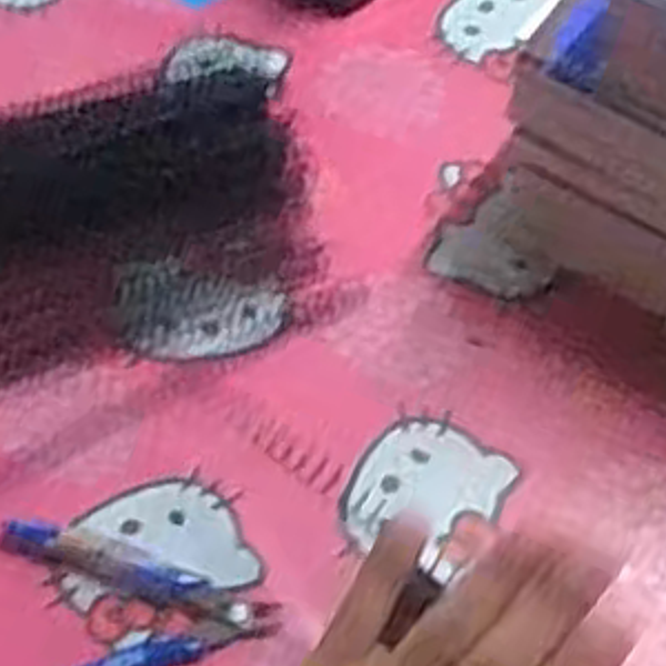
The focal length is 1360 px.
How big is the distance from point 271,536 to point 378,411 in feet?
0.271

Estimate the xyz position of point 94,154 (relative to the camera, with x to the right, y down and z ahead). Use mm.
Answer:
(-118, -87, 688)

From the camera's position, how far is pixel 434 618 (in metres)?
0.412

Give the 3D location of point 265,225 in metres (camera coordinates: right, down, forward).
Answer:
(-0.034, -0.053, 0.685)

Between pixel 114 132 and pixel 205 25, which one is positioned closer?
pixel 114 132

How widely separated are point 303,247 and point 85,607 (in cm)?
21.2

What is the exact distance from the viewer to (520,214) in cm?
70.0

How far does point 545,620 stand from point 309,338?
0.283 meters

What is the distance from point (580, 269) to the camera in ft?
2.243

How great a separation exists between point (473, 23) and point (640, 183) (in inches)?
8.01

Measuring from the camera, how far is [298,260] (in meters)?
0.676

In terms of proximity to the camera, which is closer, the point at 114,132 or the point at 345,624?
the point at 345,624

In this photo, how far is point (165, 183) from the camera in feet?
2.252

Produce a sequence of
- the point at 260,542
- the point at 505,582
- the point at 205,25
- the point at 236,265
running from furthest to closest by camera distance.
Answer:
the point at 205,25 → the point at 236,265 → the point at 260,542 → the point at 505,582

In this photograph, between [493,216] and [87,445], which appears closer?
[87,445]

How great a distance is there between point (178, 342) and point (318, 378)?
0.226 ft

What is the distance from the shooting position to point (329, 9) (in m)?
0.779

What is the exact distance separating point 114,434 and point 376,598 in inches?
9.08

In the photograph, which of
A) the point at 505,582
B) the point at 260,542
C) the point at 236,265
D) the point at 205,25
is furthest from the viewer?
the point at 205,25

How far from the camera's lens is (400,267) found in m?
0.680

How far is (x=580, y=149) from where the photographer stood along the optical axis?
0.621 meters

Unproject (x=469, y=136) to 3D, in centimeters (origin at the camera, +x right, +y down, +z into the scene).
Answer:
(7.2, -10.3, 73.6)

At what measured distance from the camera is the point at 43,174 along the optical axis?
2.225 feet
